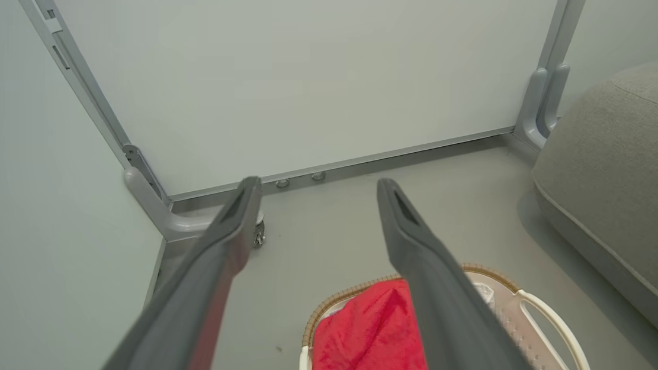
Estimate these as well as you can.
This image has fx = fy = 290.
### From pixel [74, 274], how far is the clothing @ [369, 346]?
Roughly 37.3 cm.

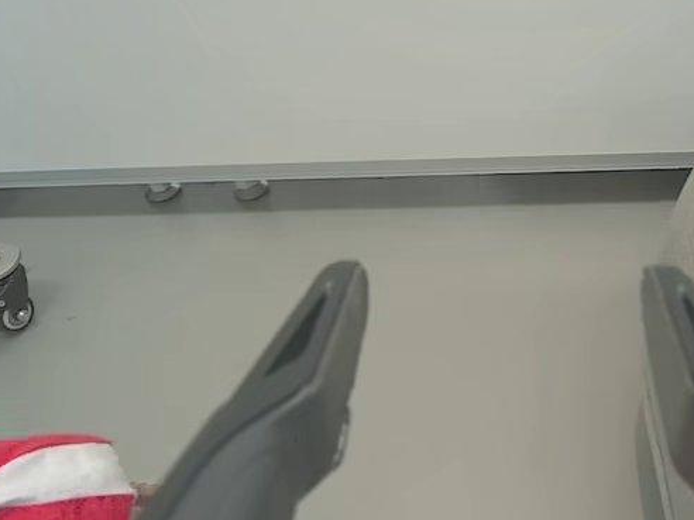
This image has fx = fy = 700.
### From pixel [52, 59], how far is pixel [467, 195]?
Roughly 41.4 cm.

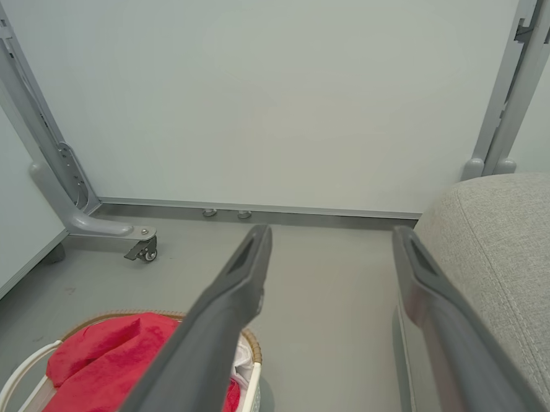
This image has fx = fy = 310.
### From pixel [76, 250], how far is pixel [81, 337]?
Roughly 47.8 cm.

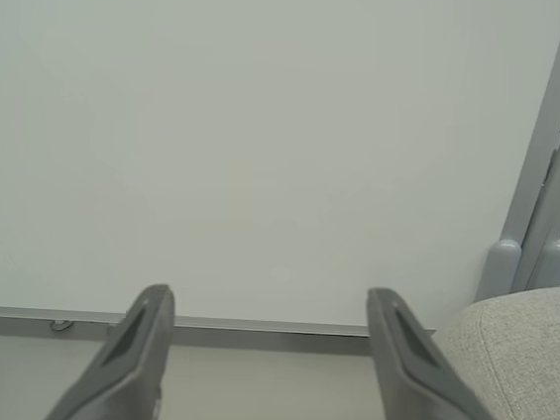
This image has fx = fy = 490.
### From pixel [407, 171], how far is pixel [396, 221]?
Roughly 6.7 cm.

